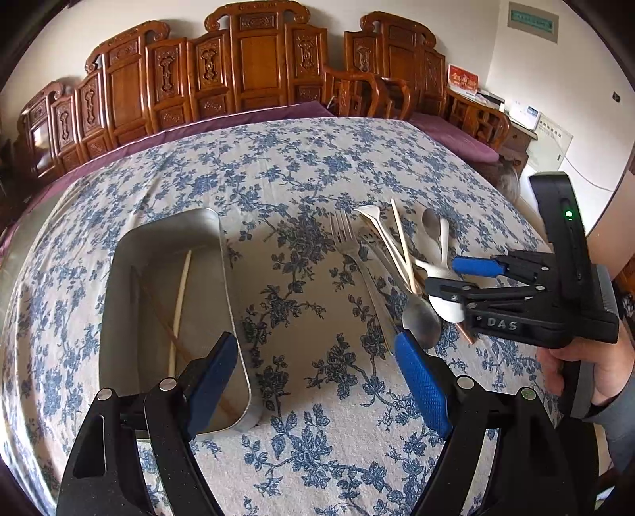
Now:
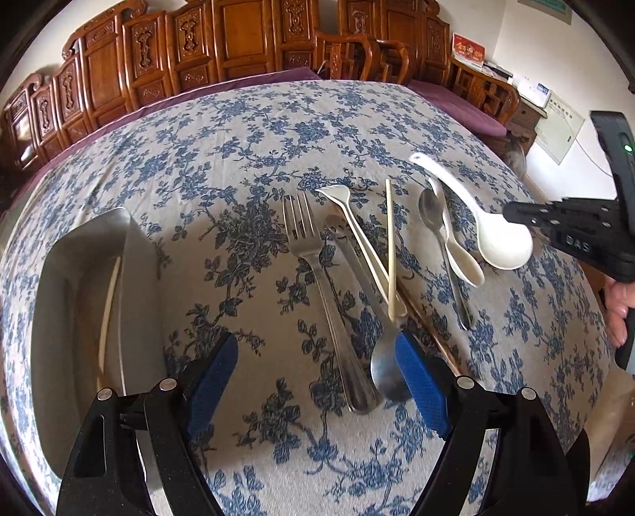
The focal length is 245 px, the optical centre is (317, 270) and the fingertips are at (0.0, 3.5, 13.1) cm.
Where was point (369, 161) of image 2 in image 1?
[385, 188]
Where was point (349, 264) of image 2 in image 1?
[379, 259]
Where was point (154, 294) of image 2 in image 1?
[230, 278]
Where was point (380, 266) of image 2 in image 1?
[401, 260]
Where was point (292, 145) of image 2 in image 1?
[324, 175]
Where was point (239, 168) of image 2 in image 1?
[286, 191]
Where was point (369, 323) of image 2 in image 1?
[396, 297]
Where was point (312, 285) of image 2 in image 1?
[355, 272]
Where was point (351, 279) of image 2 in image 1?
[381, 269]
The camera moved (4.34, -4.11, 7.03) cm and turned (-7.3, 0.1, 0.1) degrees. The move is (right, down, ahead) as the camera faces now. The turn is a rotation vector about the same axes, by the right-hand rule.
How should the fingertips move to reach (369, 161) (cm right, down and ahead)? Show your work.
Match in image 1: (385, 188)
Lens distortion: too large to triangulate
Depth ≈ 27.1 cm
Right of the camera ≈ 6.3 cm
Down from the camera ≈ -13.2 cm
From the fingertips = (right, down, depth) − fingertips = (6.3, -13.2, 27.1) − (0.0, 3.5, 13.1) = (6.3, -16.7, 14.0) cm
Between the fingers? no
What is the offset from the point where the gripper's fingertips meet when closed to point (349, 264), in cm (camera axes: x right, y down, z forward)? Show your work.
Match in image 1: (379, 259)
Lens distortion: small
With the camera's turn undone = (379, 259) rotated by (7.3, -0.1, -0.1) degrees = (379, 227)
Shift in y = 227 − 264 = -37 px
Pixels from centre = 227 − 270 = -43 px
Depth = (focal length × move down − pixels from centre × move ahead) ÷ shift = (245 × (-4.11) − (-43) × 7.03) ÷ (-37) = (-1006.95 − (-302.29)) ÷ (-37) = -704.66 ÷ (-37) = 19.0 cm
Right of the camera = (x − centre x) × depth ÷ focal length = (349 − 317) × 19.0 ÷ 245 = 2.5 cm
Down from the camera = (y − centre y) × depth ÷ focal length = (264 − 270) × 19.0 ÷ 245 = -0.5 cm
From the fingertips = (right, down, depth) − fingertips = (2.5, -0.5, 19.0) − (0.0, 3.5, 13.1) = (2.5, -4.0, 5.9) cm
Between the fingers? no
